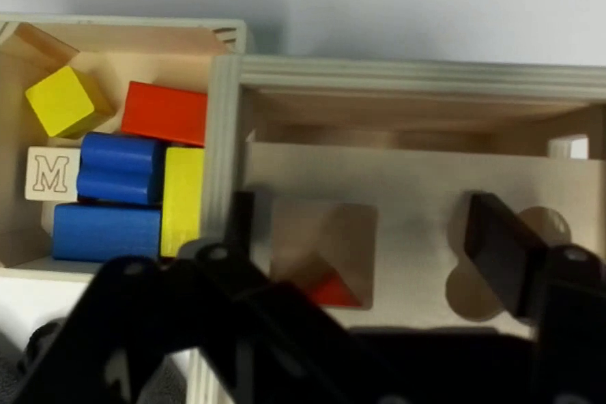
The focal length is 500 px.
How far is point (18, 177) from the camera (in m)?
0.269
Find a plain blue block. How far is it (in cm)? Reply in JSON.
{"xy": [103, 232], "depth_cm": 27.3}
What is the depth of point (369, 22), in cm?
30.0
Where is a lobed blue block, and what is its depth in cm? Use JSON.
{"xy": [130, 188], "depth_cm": 26.9}
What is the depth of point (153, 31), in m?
0.261
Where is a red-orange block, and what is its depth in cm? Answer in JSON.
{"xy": [164, 111], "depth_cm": 27.4}
